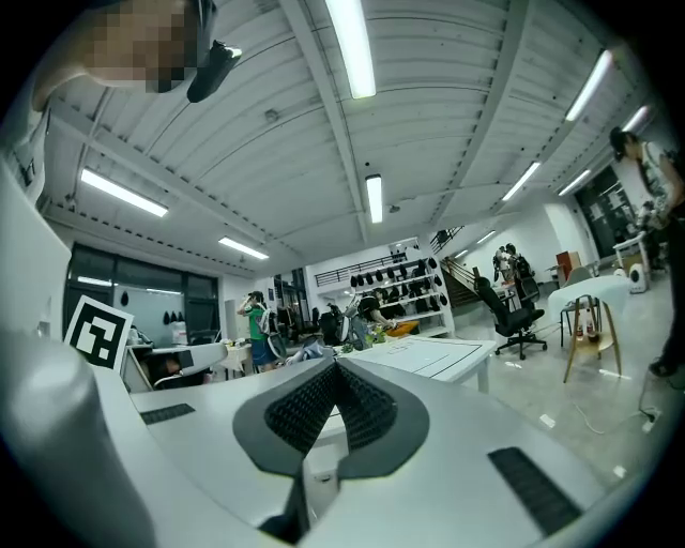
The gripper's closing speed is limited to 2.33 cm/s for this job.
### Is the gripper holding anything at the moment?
Nothing, it looks empty

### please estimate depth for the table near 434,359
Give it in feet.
1.7 feet

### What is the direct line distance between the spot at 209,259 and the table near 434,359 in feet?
14.3 feet

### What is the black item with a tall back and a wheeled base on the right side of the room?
It is a black office chair.

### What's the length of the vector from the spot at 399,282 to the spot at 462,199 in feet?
7.4 feet

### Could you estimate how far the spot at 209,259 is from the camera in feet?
10.5 feet

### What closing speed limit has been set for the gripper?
The gripper's closing speed is limited to 2.33 cm/s.

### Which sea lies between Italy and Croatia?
The Adriatic Sea lies between Italy and Croatia.

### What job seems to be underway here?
Unclear; perhaps setting up or testing a gripper

